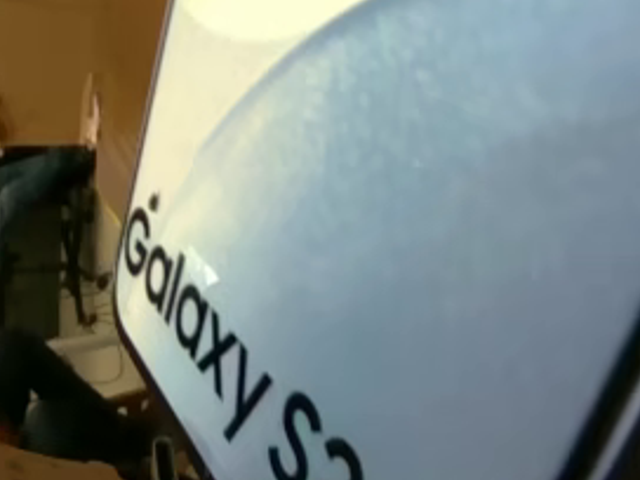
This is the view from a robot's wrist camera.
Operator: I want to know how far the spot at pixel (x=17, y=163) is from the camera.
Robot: 3.4 metres
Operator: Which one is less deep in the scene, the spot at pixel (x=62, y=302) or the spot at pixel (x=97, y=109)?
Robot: the spot at pixel (x=97, y=109)
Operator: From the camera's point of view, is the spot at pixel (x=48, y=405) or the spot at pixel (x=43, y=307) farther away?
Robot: the spot at pixel (x=43, y=307)
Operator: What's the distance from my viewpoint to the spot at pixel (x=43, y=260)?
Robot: 3.4 metres
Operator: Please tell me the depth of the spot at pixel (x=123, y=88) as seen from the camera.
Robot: 0.7 metres
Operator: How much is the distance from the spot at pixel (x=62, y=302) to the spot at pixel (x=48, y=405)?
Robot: 1.6 metres
